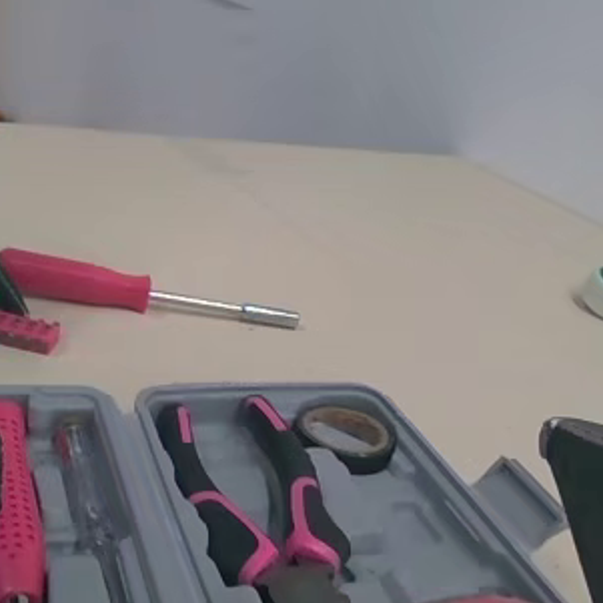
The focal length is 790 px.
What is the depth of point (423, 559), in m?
0.28
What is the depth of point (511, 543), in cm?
27.7
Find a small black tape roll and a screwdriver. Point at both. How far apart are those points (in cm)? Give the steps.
Small black tape roll: at (357, 437), depth ≈ 33.8 cm
Screwdriver: at (51, 277), depth ≈ 42.0 cm
Gap in the image plane ≈ 16.8 cm
Depth gap = 42.0 - 33.8 = 8.2 cm
Straight-line distance = √(gap in the image plane² + depth gap²) = √(16.8² + 8.2²) = 18.7 cm
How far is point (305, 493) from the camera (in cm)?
28.3
